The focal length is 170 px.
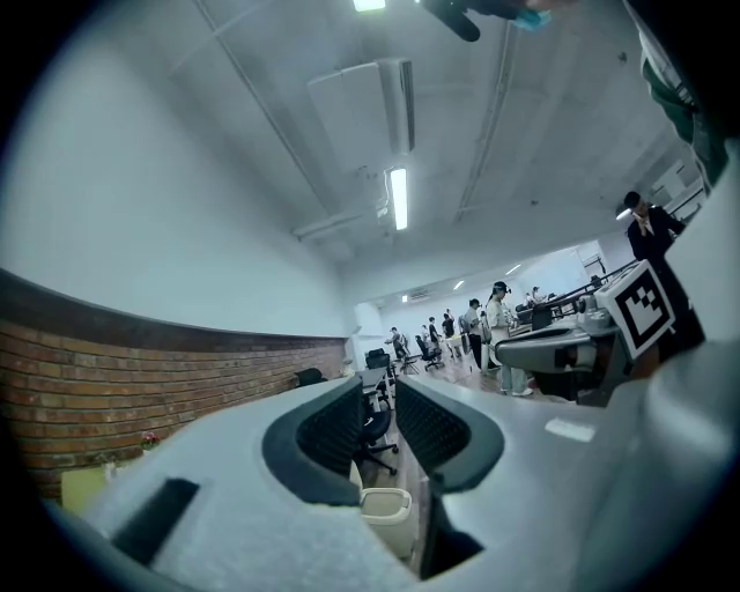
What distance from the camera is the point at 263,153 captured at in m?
1.300

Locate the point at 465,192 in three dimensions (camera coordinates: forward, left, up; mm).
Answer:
(2800, -1698, 1887)

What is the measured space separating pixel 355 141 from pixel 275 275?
1.450 m

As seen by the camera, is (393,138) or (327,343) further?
(327,343)

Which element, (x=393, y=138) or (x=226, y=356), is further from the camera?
(x=393, y=138)

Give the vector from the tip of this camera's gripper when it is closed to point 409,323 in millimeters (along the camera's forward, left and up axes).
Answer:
(5495, -1138, -954)

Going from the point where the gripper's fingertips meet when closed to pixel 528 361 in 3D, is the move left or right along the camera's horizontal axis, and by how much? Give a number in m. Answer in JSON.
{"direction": "right", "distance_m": 0.153}

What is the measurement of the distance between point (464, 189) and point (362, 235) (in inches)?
84.18

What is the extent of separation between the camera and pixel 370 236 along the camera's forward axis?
135.37 inches

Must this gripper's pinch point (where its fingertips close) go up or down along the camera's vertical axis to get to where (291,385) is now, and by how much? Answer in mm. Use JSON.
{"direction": "down", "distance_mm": 919}

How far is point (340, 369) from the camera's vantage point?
2924 mm

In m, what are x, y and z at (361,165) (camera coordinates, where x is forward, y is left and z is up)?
(1.436, 0.130, 1.203)

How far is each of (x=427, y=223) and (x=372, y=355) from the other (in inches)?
123.64

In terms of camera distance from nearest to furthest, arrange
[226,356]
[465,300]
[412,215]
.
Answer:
1. [226,356]
2. [412,215]
3. [465,300]

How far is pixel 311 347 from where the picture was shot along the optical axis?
2216 mm

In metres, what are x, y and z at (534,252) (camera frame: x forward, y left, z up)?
(3.185, -3.745, 0.939)

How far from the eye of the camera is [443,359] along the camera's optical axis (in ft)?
17.448

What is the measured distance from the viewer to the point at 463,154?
79.34 inches

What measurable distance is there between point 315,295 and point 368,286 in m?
1.483

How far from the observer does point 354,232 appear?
3.083m

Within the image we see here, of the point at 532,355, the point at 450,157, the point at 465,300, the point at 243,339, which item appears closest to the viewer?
the point at 532,355

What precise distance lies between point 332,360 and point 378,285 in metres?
1.784

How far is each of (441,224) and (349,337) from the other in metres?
3.233

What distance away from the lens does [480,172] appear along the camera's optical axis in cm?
227.5

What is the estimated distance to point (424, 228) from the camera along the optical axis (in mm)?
3785

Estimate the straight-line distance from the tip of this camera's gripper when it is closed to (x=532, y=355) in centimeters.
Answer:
15.7

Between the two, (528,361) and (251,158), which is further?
(251,158)
